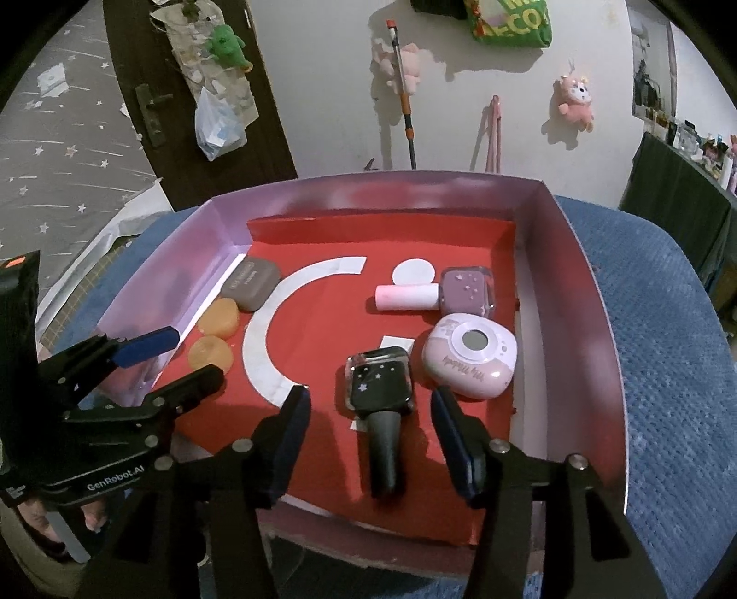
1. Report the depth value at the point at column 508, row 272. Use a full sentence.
The point at column 508, row 272 is at a depth of 19.0 cm.
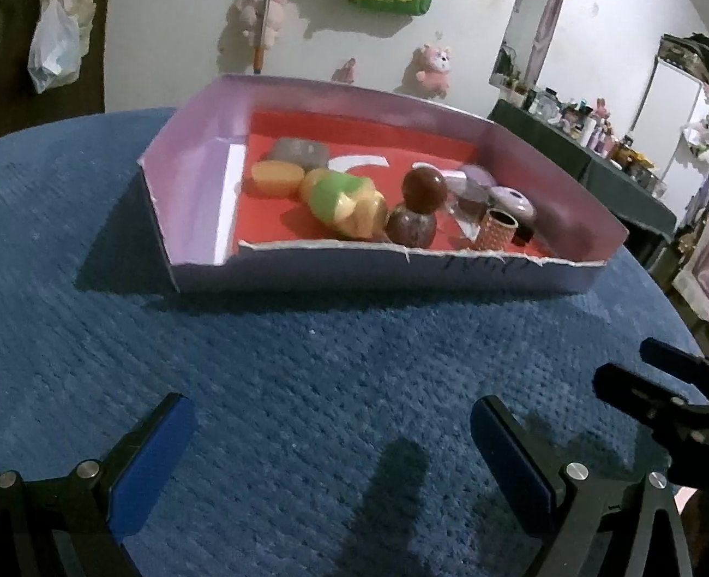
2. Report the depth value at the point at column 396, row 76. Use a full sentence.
The point at column 396, row 76 is at a depth of 128.2 cm.
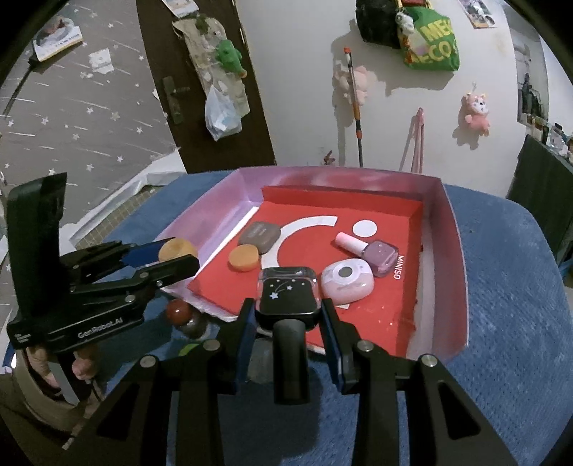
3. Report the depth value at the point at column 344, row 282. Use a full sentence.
The point at column 344, row 282 is at a depth of 19.5 cm.
